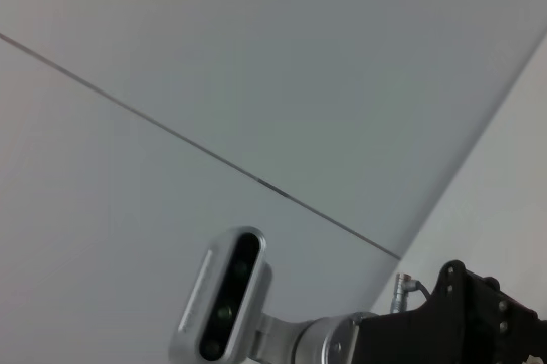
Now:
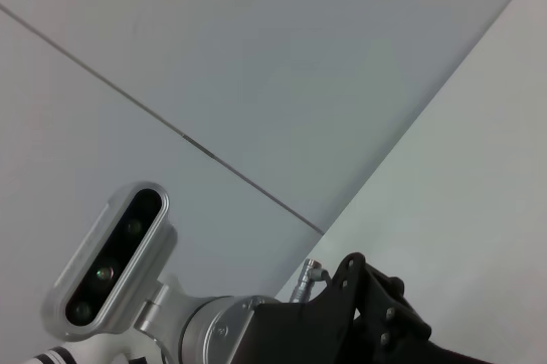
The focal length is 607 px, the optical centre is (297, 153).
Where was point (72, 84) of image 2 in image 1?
[155, 143]
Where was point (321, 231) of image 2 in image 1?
[398, 257]
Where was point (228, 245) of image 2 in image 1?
[310, 279]
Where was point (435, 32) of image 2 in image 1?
[487, 53]
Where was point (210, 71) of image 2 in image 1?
[276, 116]
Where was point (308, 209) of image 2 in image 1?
[383, 237]
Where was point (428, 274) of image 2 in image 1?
[507, 286]
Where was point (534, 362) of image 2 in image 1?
out of view
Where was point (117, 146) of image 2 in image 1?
[199, 194]
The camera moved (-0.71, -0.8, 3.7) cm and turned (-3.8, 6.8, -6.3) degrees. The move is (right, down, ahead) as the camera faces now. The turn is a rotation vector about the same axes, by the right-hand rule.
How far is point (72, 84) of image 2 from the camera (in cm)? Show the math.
In image 1: (155, 143)
Lens distortion: small
Without the rotation = (155, 143) rotated by (3.8, -6.8, 6.3) degrees = (80, 81)
Disparity in x = 80 - 72 = 8 px, too small to triangulate
Estimated depth ≈ 62.7 cm
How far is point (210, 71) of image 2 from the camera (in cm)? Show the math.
In image 1: (276, 116)
Lens distortion: small
Without the rotation = (276, 116) rotated by (3.8, -6.8, 6.3) degrees = (210, 69)
Disparity in y = 69 - 71 = -2 px, too small to triangulate
Estimated depth ≈ 66.3 cm
